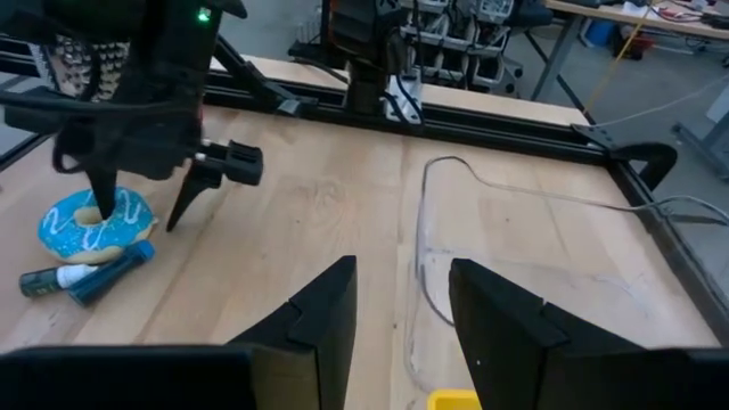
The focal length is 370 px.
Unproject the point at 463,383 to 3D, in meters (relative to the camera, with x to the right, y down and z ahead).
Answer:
(0.074, 0.134, 0.279)

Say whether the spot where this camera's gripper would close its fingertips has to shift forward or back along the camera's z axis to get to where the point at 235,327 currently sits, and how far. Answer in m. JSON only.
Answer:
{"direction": "forward", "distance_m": 0.181}

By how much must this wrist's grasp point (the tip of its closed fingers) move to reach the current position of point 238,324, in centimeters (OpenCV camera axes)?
(-11.3, 7.5, 18.4)

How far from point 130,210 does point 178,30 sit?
168 mm

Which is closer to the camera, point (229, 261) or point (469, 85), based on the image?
point (229, 261)

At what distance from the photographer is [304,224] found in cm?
38.0

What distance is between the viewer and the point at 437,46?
6.455 feet

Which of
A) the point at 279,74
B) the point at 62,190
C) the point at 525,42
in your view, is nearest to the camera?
the point at 62,190

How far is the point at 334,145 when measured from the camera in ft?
1.607

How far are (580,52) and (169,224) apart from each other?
4.100 metres

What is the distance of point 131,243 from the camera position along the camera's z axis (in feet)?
1.033

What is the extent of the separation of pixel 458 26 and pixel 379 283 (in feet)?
6.532

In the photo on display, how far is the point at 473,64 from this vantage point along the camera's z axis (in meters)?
2.004

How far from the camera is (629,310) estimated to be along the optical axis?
1.139 ft

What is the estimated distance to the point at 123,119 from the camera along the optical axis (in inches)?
9.64

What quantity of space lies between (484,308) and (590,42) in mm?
4431

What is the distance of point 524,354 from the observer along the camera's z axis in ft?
0.211

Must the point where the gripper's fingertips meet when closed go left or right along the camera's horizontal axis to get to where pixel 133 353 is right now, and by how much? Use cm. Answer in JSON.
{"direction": "left", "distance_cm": 3.3}

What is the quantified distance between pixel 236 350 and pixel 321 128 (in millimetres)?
499

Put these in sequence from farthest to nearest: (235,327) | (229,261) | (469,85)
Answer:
1. (469,85)
2. (229,261)
3. (235,327)

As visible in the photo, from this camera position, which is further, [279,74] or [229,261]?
[279,74]

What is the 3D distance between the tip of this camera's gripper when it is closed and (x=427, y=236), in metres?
0.286

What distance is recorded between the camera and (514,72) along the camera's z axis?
2764 mm

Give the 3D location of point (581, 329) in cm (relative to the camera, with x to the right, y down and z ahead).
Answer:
(3.7, 2.1, 6.3)

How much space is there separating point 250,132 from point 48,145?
22.7cm

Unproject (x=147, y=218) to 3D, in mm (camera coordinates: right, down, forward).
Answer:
(-200, 9, 332)

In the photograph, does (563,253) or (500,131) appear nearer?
(563,253)
